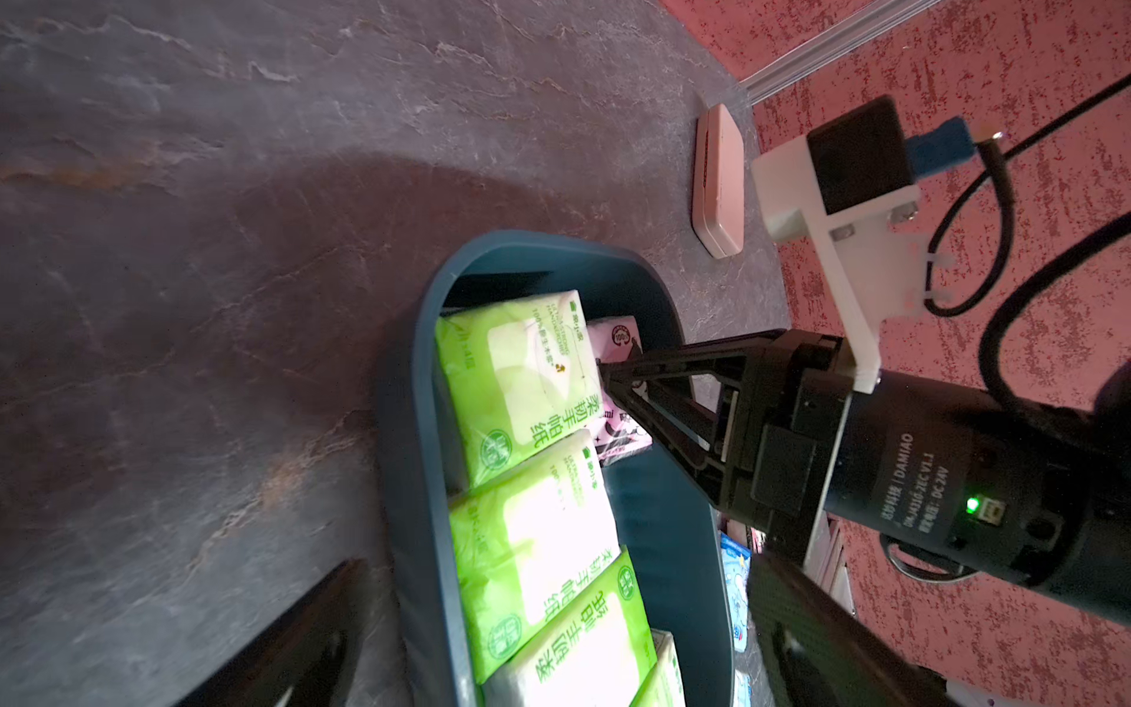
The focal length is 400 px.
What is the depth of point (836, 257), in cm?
14.0
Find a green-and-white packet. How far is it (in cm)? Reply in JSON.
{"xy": [516, 352], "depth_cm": 14.2}
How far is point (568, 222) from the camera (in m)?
0.271
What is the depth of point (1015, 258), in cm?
53.5
